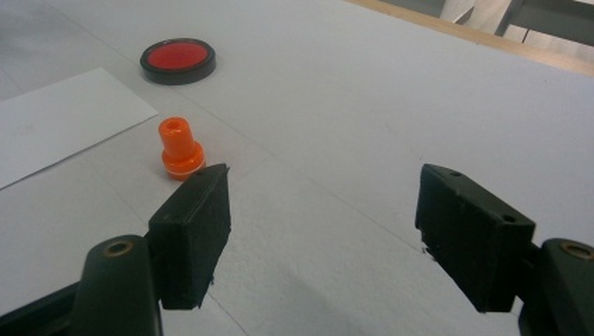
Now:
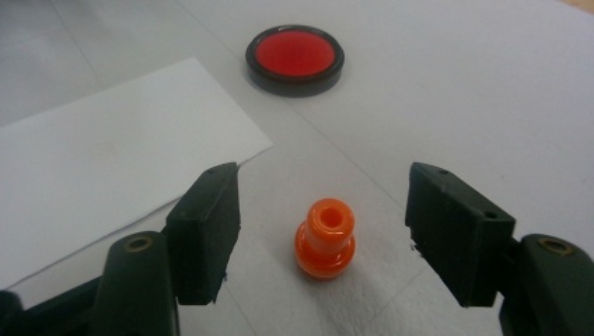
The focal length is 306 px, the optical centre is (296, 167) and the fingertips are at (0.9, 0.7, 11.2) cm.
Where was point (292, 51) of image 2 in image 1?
[176, 55]
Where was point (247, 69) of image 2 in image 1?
[142, 70]
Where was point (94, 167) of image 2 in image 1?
[16, 140]
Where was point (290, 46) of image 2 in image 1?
[175, 52]
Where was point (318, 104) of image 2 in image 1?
[197, 87]
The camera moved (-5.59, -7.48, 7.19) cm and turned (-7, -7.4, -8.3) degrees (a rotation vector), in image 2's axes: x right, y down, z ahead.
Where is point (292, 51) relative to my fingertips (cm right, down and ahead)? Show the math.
In image 1: (176, 55)
Lens distortion: small
Corrected for the turn = (176, 55) rotated by (7, 7.4, 8.3) degrees = (234, 2)
Disparity in x = 234 - 292 = -58 px
Pixels from centre = 234 - 296 = -62 px
Depth = (focal length * move right - pixels from centre * move ahead) / disparity = (306 * (-5.59) - (-62) * 7.19) / (-58) = (-1710.54 - (-445.78)) / (-58) = -1264.76 / (-58) = 21.8 cm
Right of the camera = (x - centre x) * depth / focal length = (292 - 296) * 21.8 / 306 = -0.3 cm
Down from the camera = (y - centre y) * depth / focal length = (51 - 167) * 21.8 / 306 = -8.3 cm
Offset = (right, down, depth) - fingertips = (-0.3, -8.3, 21.8) - (0.9, 0.7, 11.2) = (-1.2, -9.0, 10.6) cm
If I closed now, would that point be between the fingertips? no
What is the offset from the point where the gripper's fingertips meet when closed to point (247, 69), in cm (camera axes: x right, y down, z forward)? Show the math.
In image 1: (142, 70)
Lens distortion: small
Corrected for the turn = (142, 70) rotated by (7, 7.4, 8.3) degrees = (200, 15)
Disparity in y = 15 - 69 = -54 px
Pixels from centre = 15 - 167 = -152 px
Depth = (focal length * move down - pixels from centre * move ahead) / disparity = (306 * (-7.48) - (-152) * 7.19) / (-54) = (-2288.88 - (-1092.88)) / (-54) = -1196 / (-54) = 22.1 cm
Right of the camera = (x - centre x) * depth / focal length = (247 - 296) * 22.1 / 306 = -3.5 cm
Down from the camera = (y - centre y) * depth / focal length = (69 - 167) * 22.1 / 306 = -7.1 cm
Offset = (right, down, depth) - fingertips = (-3.5, -7.1, 22.1) - (0.9, 0.7, 11.2) = (-4.4, -7.8, 10.9) cm
If I closed now, would that point be between the fingertips? no
